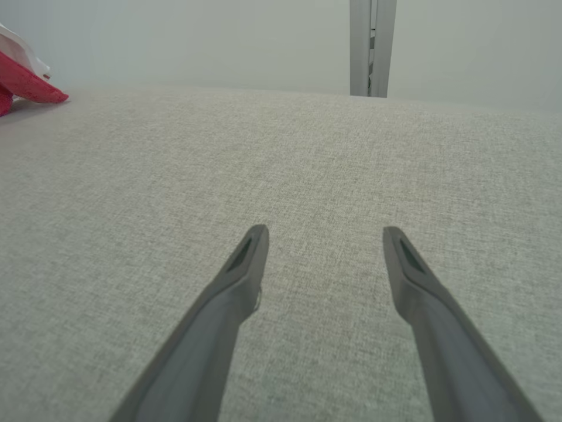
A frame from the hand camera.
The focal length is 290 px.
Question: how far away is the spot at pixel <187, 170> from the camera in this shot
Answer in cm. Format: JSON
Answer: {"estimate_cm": 20.9}

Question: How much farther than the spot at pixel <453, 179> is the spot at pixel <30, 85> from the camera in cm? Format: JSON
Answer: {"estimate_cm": 19.0}

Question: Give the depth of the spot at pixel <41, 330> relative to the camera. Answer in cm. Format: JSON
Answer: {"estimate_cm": 13.7}

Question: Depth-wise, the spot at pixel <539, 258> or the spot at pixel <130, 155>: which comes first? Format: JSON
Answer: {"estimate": "spot at pixel <539, 258>"}

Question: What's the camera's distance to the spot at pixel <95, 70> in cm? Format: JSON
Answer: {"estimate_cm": 80.0}

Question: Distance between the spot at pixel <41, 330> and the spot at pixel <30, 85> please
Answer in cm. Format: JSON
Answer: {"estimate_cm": 34.9}

